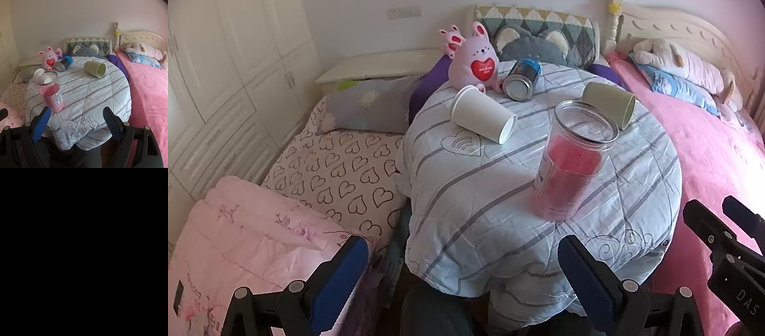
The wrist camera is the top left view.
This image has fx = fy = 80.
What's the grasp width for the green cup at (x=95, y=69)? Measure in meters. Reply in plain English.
Side to side, the width of the green cup at (x=95, y=69) is about 0.073 meters.
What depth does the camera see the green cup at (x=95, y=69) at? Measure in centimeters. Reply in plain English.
The depth of the green cup at (x=95, y=69) is 37.4 centimeters.
